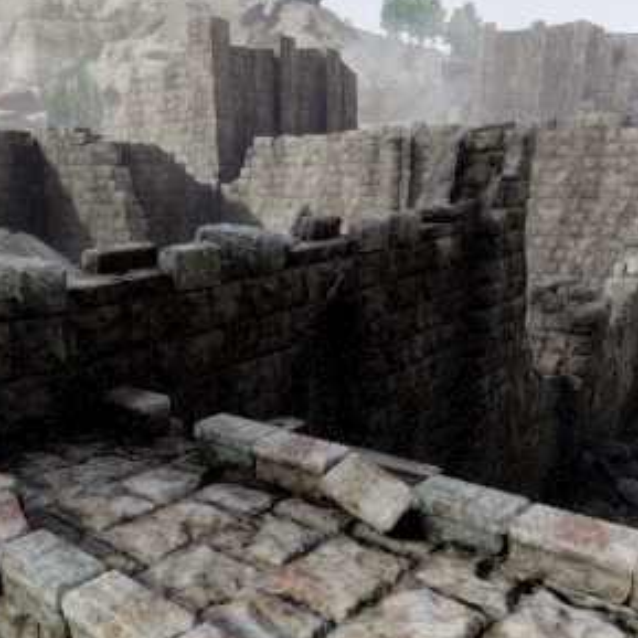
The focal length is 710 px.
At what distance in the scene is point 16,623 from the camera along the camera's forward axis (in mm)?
2981

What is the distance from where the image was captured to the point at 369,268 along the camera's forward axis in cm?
866

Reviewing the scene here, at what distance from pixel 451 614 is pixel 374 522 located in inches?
29.2

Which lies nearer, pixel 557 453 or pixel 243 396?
pixel 243 396

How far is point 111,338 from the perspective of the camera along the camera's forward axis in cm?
550

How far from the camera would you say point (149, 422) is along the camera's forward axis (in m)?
5.10

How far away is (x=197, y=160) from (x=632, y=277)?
21.0 metres

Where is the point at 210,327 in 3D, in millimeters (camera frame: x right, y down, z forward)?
(-1001, 106, 6466)

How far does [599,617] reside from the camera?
3001 mm

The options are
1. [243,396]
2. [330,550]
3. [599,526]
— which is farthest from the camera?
[243,396]

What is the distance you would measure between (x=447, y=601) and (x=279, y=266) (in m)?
4.44

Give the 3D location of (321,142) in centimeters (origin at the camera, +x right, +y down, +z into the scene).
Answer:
(-6, -696, 3085)

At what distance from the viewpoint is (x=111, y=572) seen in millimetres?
2748

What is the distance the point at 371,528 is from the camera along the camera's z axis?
3764 millimetres

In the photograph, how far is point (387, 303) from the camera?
9.20 metres

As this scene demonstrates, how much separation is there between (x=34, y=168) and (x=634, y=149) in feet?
66.6

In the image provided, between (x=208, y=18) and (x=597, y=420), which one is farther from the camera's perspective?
(x=208, y=18)

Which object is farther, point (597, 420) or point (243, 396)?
point (597, 420)

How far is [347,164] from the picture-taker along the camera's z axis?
30.3 metres

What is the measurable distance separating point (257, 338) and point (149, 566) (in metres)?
3.89

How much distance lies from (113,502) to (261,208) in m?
29.8

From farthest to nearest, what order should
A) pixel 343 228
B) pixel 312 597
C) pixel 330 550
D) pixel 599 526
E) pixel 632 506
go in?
pixel 343 228 → pixel 632 506 → pixel 330 550 → pixel 599 526 → pixel 312 597

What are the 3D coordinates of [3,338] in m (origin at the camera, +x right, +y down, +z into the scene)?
(-2.18, 0.14, 4.74)
